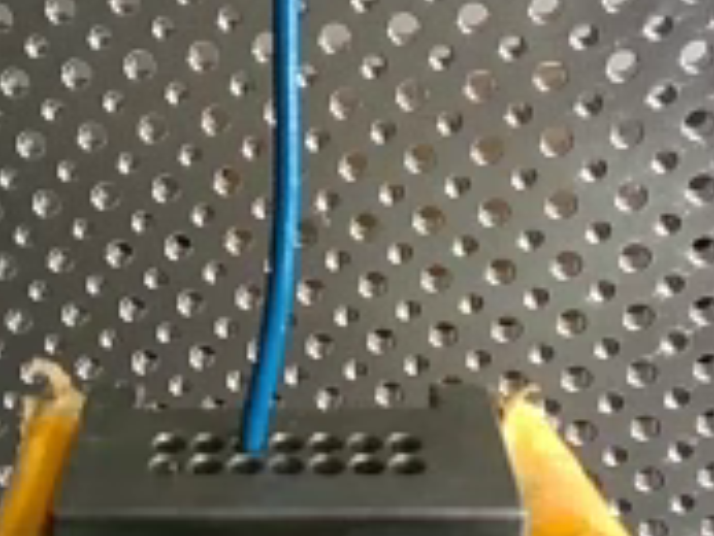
pixel (489, 51) camera range: 363 millimetres
viewer distance to pixel (621, 216): 381 millimetres
distance camera to pixel (344, 224): 387 millimetres
pixel (373, 298) depth value: 398 millimetres
pixel (84, 336) to pixel (373, 298) straight line: 98 millimetres
